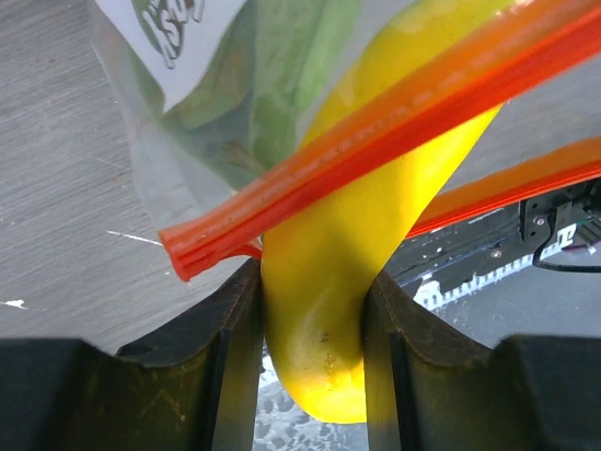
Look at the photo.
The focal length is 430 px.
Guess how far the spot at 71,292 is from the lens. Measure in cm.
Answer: about 34.5 centimeters
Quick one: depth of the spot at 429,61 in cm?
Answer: about 8.3 centimeters
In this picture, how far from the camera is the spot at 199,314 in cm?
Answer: about 9.5 centimeters
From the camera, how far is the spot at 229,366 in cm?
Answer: about 8.5 centimeters
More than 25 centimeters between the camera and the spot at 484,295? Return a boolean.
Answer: true
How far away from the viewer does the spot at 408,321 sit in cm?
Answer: about 9.0 centimeters
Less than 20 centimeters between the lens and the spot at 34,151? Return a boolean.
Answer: false
